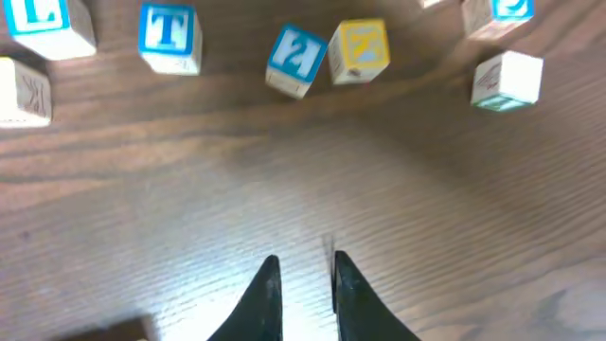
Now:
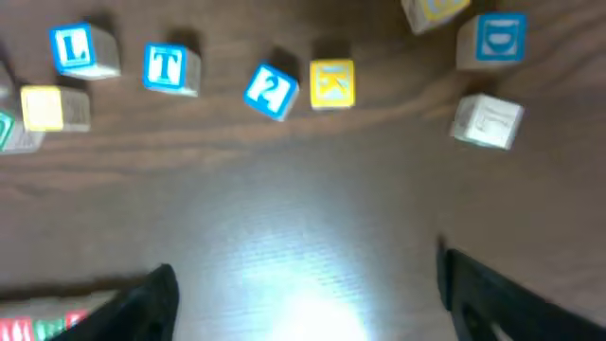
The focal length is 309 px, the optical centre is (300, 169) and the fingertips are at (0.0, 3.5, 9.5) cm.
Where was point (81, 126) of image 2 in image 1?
[39, 118]
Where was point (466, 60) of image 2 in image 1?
[477, 27]
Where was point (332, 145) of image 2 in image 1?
[361, 121]
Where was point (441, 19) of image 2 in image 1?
out of view
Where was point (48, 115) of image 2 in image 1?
out of view
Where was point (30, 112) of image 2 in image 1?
out of view
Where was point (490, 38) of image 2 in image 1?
out of view
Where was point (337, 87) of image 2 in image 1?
[370, 48]
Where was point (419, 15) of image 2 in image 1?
out of view
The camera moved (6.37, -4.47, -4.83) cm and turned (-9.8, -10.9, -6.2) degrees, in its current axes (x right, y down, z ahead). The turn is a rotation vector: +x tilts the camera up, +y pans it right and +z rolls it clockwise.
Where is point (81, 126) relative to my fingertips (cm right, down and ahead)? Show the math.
In image 1: (39, 118)
Lens distortion: small
Without the rotation = (39, 118) rotated by (9.8, 10.9, 6.2) degrees = (126, 49)
Shift in y = 49 - 126 = -77 px
Pixels from centre = 49 - 169 = -120 px
Depth = (focal length * move down - pixels from centre * move ahead) / shift = (309 * (-4.47) - (-120) * (-4.83)) / (-77) = (-1381.23 - 579.6) / (-77) = -1960.83 / (-77) = 25.5 cm
Right of the camera: about -18.3 cm
Down from the camera: about -3.6 cm
From the fingertips = (right, down, depth) - fingertips = (-18.3, -3.6, 25.5) - (0.0, 3.5, 9.5) = (-18.3, -7.1, 16.0) cm
Between the fingers? no
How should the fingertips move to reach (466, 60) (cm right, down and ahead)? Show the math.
In image 1: (477, 27)
Lens distortion: small
Without the rotation = (477, 27) rotated by (9.8, 10.9, 6.2) degrees = (615, -43)
Shift in x = 615 - 466 = 149 px
Pixels from centre = 615 - 300 = 315 px
Depth = (focal length * move right - pixels from centre * move ahead) / shift = (309 * 6.37 - 315 * (-4.83)) / 149 = (1968.33 - (-1521.45)) / 149 = 3489.78 / 149 = 23.4 cm
Right of the camera: about 12.8 cm
Down from the camera: about -8.4 cm
From the fingertips = (right, down, depth) - fingertips = (12.8, -8.4, 23.4) - (0.0, 3.5, 9.5) = (12.8, -11.9, 13.9) cm
Between the fingers? no
